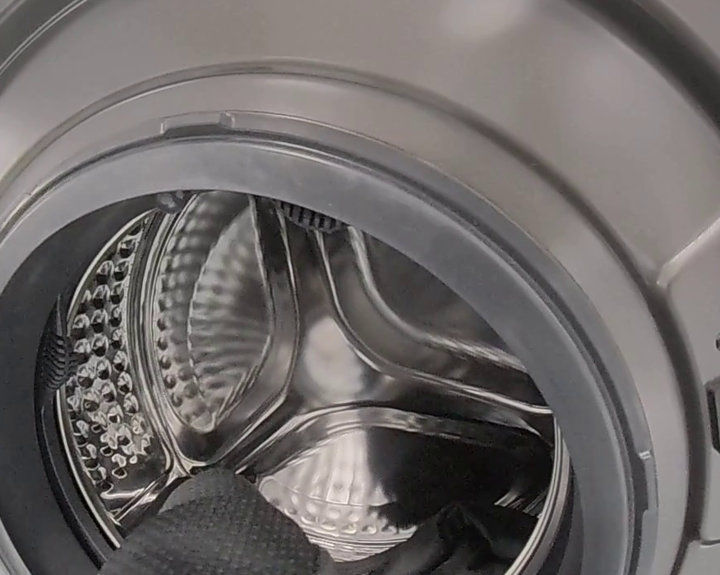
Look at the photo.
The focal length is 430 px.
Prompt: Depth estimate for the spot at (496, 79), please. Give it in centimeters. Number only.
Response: 10.9

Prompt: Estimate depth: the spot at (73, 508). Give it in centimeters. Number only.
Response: 21.7

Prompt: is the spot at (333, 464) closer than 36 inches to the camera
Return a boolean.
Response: true

